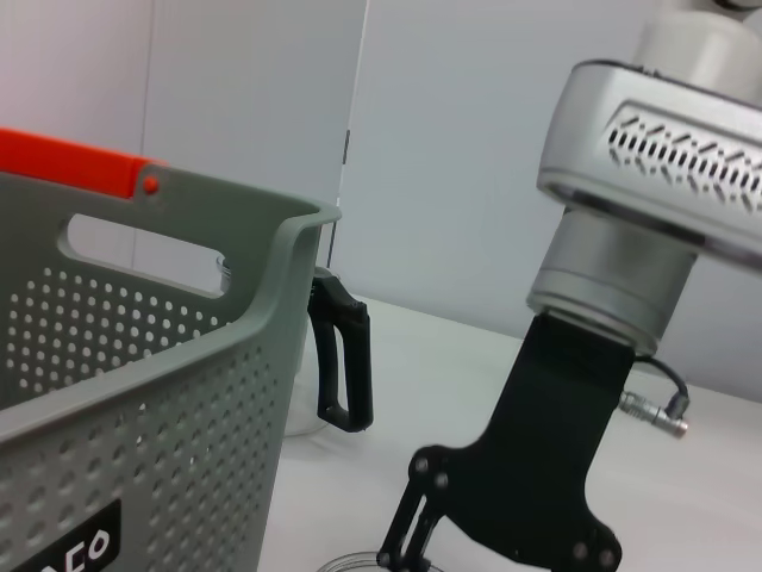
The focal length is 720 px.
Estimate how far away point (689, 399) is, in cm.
75.2
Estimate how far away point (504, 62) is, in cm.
82.4
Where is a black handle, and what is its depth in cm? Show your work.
Location: (335, 309)
Endpoints: (338, 278), (342, 430)
Apparent size = √((342 − 338)² + (430 − 278)²) = 152 px
Actual size ≈ 10.6 cm
Distance from the camera = focal length × actual size ÷ apparent size = 720 × 10.6 ÷ 152 = 50.2 cm
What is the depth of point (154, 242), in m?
0.613
